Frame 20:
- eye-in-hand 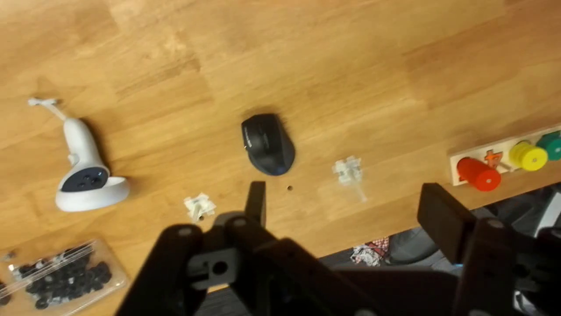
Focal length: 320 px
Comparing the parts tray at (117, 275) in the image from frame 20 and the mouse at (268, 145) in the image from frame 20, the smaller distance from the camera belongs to the mouse.
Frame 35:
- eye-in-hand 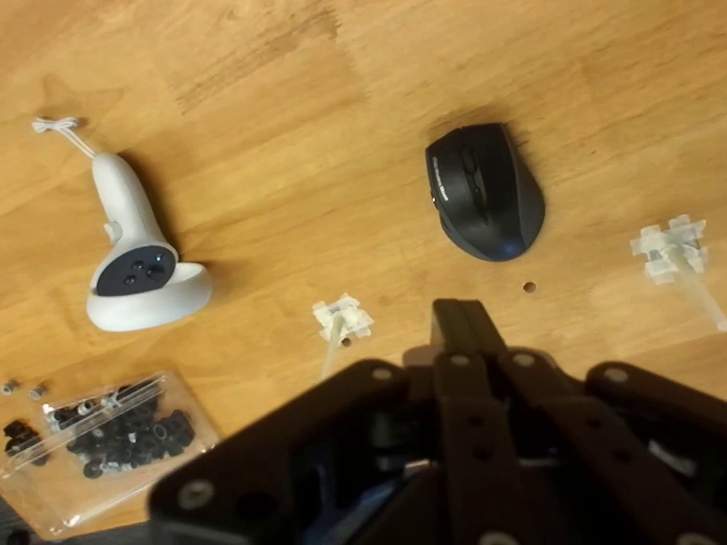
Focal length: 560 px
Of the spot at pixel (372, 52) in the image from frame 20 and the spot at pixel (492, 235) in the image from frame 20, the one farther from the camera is the spot at pixel (372, 52) in the image from frame 20.
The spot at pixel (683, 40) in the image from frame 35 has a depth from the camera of 33.5 centimeters.
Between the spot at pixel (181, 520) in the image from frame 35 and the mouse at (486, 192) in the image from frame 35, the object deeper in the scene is the mouse at (486, 192) in the image from frame 35.
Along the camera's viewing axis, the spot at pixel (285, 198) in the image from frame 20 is 53.4 centimeters out.
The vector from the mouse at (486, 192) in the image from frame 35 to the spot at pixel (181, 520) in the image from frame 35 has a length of 31.5 centimeters.
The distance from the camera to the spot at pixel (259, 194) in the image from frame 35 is 43.0 centimeters.
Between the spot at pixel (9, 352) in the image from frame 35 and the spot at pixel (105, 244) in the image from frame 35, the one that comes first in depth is the spot at pixel (105, 244) in the image from frame 35.
